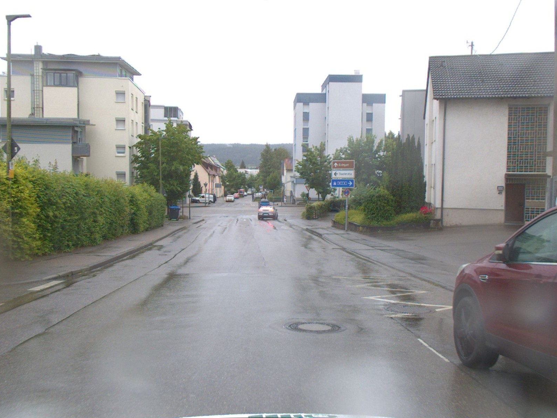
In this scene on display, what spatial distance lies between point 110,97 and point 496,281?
58.2 m

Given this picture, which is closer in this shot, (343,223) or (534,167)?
(534,167)

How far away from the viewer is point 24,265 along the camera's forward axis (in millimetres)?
14501

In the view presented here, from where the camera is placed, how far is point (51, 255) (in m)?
17.1

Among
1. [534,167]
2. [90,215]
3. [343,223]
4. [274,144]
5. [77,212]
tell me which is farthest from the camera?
[343,223]

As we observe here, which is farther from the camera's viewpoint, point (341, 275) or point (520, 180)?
point (520, 180)

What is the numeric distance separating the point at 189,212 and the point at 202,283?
53.2m

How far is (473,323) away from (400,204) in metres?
28.2

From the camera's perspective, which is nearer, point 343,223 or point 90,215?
point 90,215

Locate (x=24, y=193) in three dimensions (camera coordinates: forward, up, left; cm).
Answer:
(1507, 41, 690)

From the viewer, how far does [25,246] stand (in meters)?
15.1

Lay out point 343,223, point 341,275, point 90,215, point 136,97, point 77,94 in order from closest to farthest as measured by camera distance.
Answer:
point 341,275
point 90,215
point 343,223
point 77,94
point 136,97

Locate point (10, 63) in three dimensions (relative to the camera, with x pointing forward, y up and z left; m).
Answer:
(14.40, 3.59, 6.96)

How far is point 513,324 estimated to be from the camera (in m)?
4.91

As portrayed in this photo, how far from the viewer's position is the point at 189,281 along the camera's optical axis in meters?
12.0

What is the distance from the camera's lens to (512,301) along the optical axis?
4964 mm

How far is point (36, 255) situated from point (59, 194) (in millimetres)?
2071

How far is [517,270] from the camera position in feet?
16.2

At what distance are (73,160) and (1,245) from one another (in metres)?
42.7

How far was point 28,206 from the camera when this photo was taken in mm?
15204

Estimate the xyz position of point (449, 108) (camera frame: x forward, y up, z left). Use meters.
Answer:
(31.50, 5.34, -9.51)

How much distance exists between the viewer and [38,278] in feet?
40.4

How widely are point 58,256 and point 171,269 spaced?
4.74 metres
